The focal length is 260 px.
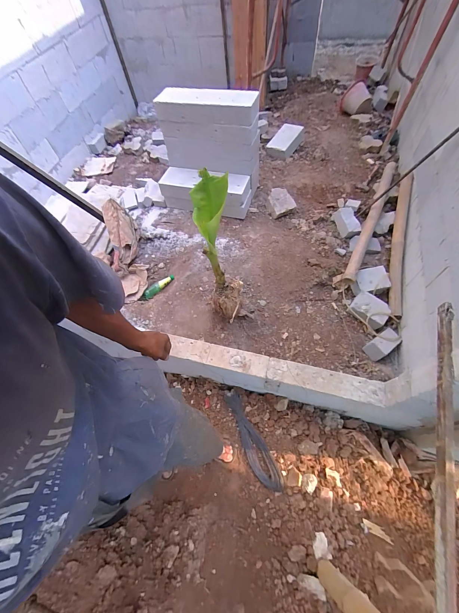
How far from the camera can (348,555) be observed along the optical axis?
878 mm

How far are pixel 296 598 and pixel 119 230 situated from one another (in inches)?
72.50

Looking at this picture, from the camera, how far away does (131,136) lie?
231.2 centimetres

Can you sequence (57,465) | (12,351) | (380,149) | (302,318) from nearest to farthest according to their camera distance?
(12,351) → (57,465) → (302,318) → (380,149)

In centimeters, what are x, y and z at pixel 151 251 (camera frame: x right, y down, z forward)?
(-52.0, -37.0, 175.8)

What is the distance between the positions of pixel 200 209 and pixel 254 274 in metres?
0.704

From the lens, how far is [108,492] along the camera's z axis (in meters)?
0.423

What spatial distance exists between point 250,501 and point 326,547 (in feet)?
0.935

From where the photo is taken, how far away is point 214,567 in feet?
2.681

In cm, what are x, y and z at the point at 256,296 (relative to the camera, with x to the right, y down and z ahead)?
(16.2, -5.8, 154.7)

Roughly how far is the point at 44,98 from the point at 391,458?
3.031 meters

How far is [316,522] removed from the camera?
936 millimetres

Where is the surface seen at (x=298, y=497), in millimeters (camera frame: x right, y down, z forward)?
(262, 722, 992)

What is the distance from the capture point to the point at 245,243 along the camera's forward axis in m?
1.631

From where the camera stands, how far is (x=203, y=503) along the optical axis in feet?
3.280

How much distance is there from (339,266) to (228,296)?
0.777 m

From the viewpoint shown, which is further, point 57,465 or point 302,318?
point 302,318

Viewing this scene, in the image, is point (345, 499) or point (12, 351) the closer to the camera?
point (12, 351)

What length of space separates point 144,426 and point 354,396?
834 mm

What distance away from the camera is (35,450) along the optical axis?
23.4cm

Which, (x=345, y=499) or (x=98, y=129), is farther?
(x=98, y=129)

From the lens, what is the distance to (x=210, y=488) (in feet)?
3.451

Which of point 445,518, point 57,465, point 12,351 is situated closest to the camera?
point 12,351
